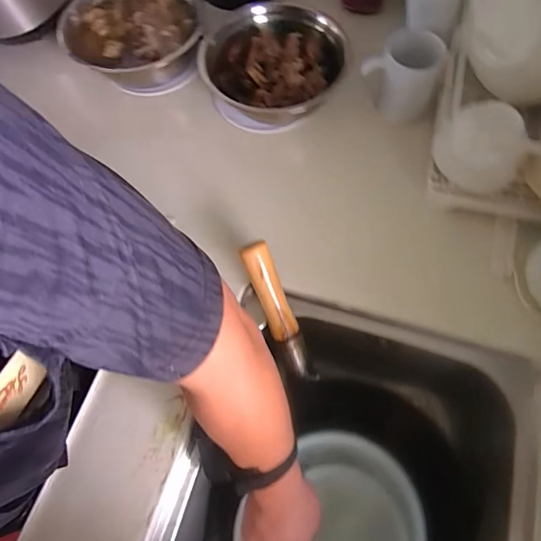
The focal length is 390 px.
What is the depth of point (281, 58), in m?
0.539
